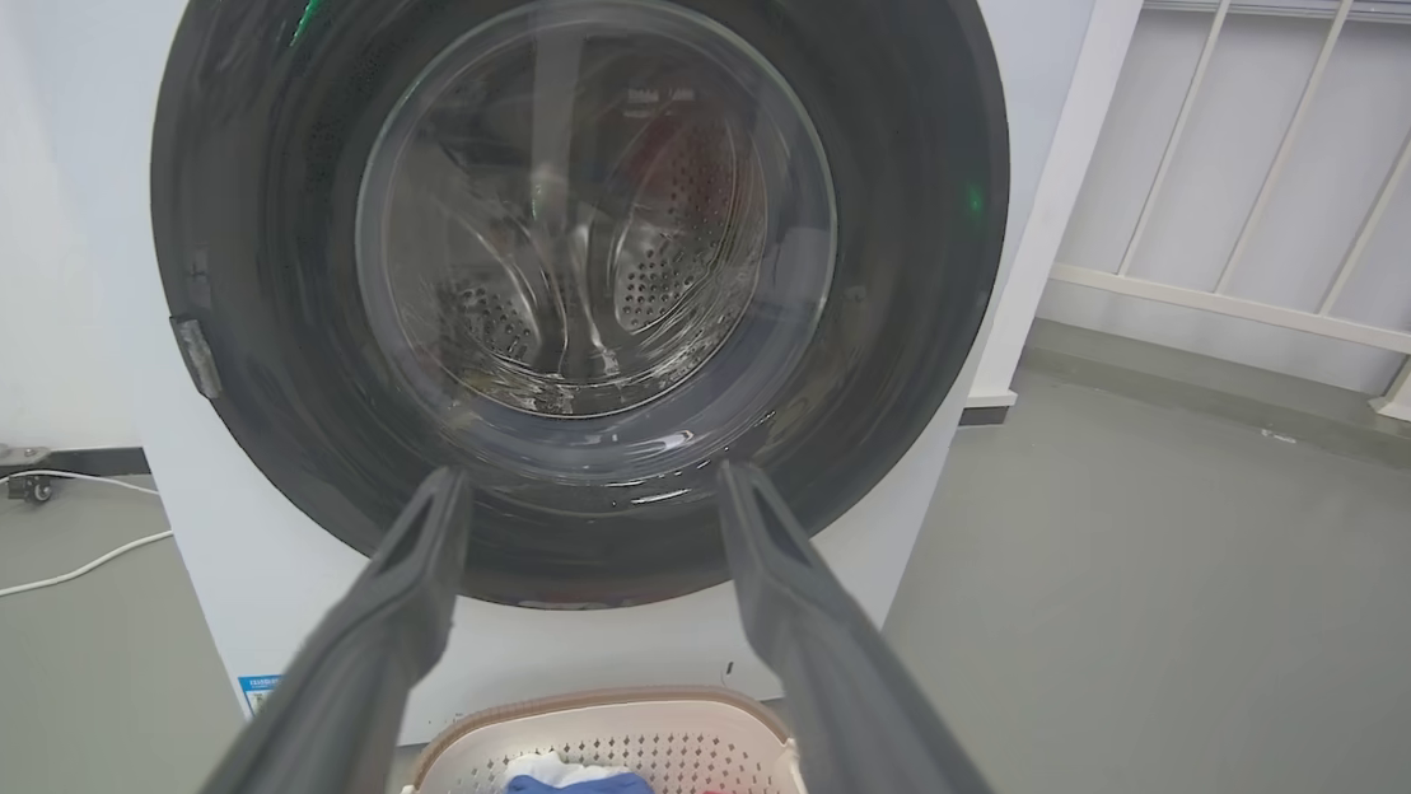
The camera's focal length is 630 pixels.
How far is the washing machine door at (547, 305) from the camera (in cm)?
37.8
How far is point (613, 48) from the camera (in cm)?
35.8
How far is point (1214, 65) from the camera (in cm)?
129.9
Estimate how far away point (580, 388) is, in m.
0.495
